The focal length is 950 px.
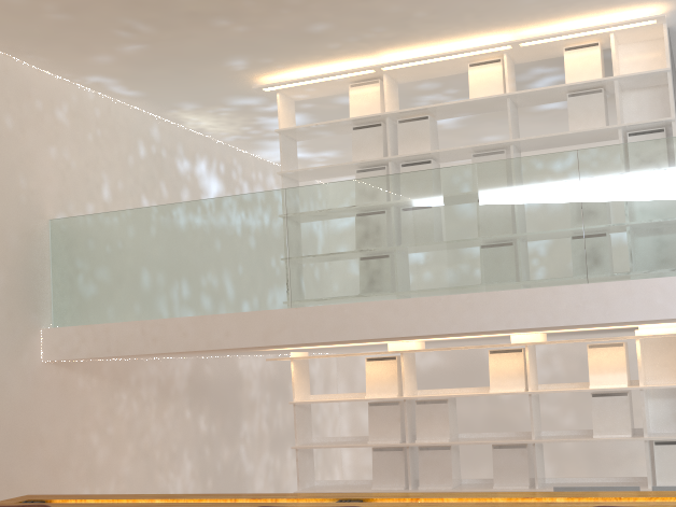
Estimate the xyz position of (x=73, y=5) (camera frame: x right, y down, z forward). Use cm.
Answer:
(-160, -150, 584)

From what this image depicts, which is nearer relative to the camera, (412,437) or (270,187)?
(412,437)

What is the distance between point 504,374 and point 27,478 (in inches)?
129

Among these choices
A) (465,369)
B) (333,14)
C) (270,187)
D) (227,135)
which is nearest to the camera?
(333,14)

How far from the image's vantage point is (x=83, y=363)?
6.92 m

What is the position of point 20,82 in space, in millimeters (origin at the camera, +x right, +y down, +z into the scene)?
(-2177, -1174, 6611)

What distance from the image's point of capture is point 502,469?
21.5 ft

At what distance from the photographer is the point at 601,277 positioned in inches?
208

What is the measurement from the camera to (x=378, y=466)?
688 cm

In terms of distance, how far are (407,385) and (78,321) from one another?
2.36 m

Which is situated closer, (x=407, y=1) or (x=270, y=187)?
(x=407, y=1)

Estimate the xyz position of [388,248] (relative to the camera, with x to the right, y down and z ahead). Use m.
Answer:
(0.30, -0.03, 5.76)

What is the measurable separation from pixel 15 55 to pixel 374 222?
276 cm

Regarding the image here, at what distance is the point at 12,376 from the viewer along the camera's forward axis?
6.22 meters

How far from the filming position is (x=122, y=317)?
253 inches

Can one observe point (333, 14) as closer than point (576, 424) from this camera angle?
Yes

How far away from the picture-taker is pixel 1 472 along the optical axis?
604 cm

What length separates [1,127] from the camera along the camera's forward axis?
6379 mm

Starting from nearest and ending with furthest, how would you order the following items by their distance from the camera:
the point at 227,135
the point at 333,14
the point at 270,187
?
the point at 333,14 < the point at 227,135 < the point at 270,187

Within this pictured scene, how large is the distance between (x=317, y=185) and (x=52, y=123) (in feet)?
7.15

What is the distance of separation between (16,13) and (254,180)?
4161 mm

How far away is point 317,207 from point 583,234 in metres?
1.64

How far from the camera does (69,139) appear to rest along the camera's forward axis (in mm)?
7045
